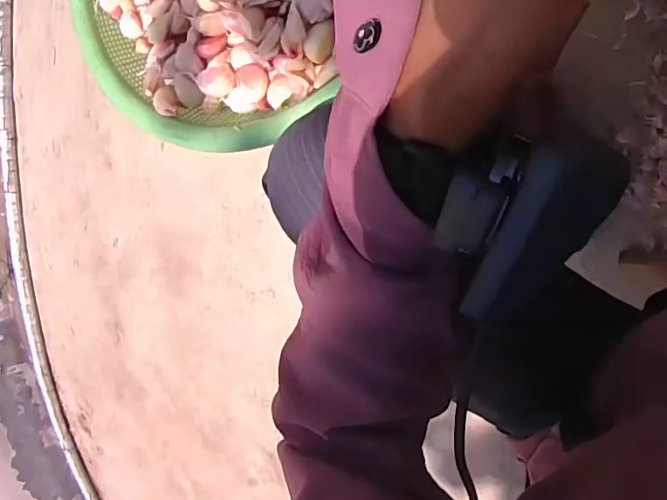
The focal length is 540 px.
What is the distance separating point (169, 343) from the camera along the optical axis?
1.302 meters

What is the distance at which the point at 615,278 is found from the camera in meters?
0.659

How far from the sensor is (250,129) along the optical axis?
387 millimetres

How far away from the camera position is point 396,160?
0.162 m

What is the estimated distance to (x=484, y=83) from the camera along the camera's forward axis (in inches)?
5.57

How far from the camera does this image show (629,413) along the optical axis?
0.315 m

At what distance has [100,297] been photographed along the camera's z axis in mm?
1451
